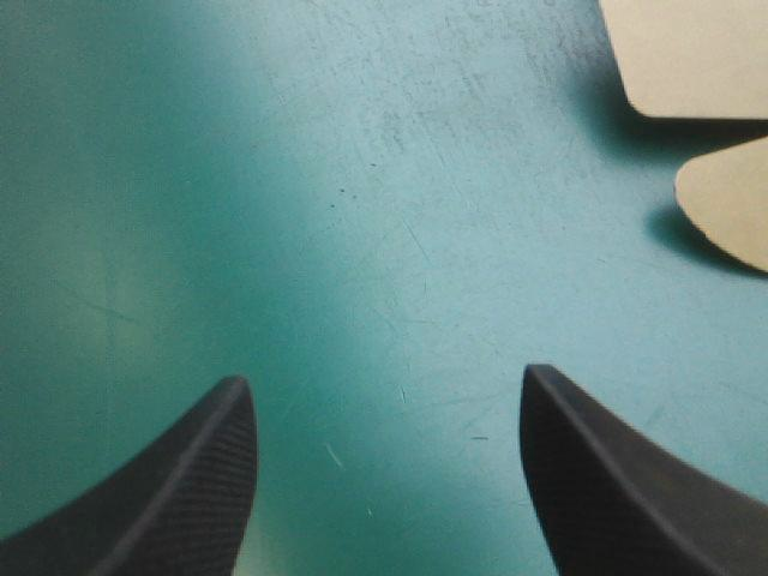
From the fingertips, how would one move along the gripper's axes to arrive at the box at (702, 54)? right: 9.0 inches, up: 2.2 inches, forward: 13.5 inches
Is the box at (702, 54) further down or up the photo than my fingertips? up
